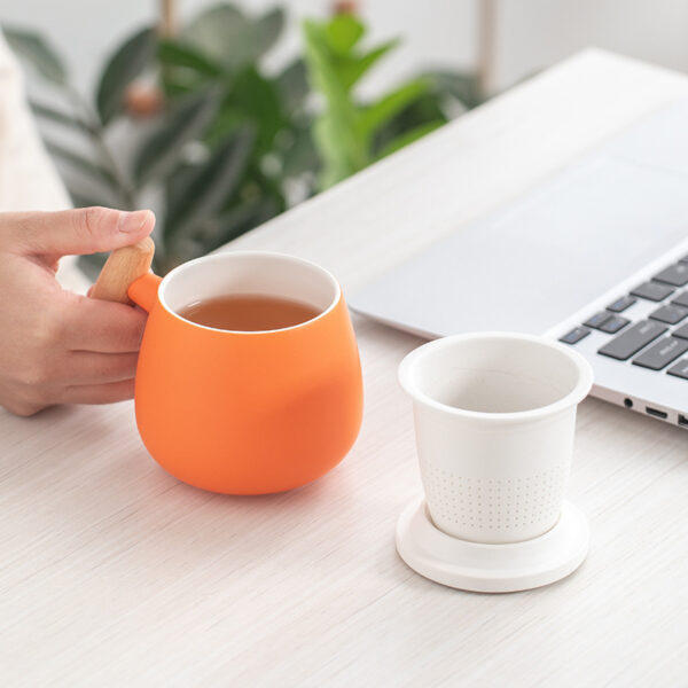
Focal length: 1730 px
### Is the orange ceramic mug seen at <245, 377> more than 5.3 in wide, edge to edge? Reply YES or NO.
NO

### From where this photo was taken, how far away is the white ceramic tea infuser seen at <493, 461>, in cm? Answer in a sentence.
Looking through the camera, the white ceramic tea infuser seen at <493, 461> is about 66.9 cm away.

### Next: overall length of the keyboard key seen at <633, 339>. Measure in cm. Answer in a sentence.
From one end to the other, the keyboard key seen at <633, 339> is roughly 3.1 cm.

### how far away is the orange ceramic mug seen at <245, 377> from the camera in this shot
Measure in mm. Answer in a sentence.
Measured from the camera, the orange ceramic mug seen at <245, 377> is 701 mm away.

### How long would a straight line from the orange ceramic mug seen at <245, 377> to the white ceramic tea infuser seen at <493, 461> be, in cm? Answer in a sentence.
The real-world distance between the orange ceramic mug seen at <245, 377> and the white ceramic tea infuser seen at <493, 461> is approximately 10.8 cm.

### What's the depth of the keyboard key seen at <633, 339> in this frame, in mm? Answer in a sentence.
Relative to the camera, the keyboard key seen at <633, 339> sits at a depth of 801 mm.

